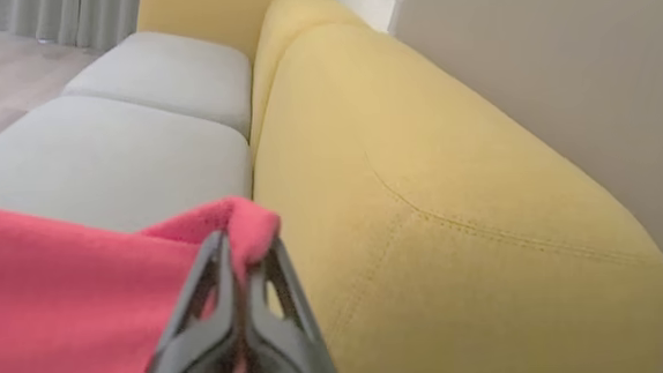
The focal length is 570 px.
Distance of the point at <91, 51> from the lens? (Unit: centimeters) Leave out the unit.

337.3

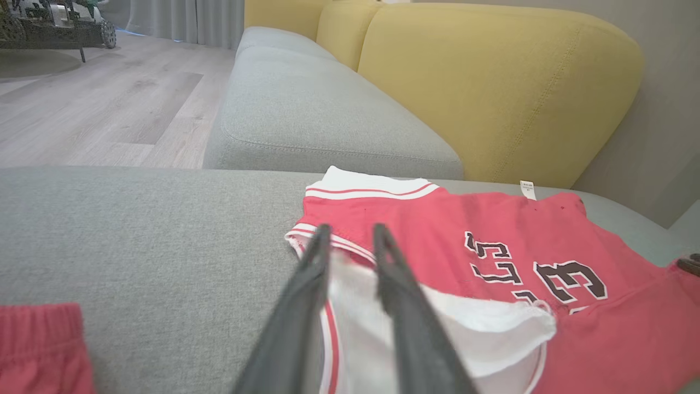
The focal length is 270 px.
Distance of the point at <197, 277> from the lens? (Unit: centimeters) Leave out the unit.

17.8

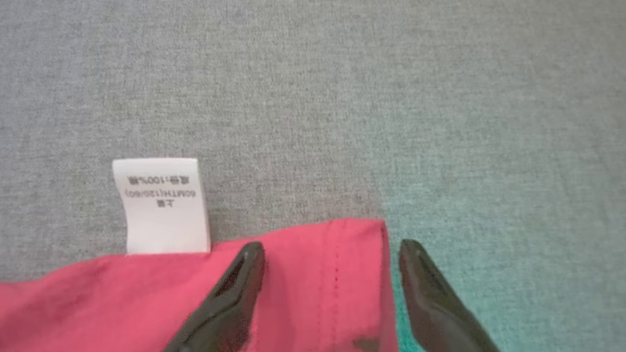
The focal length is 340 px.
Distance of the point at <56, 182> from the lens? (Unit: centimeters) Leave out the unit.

15.3

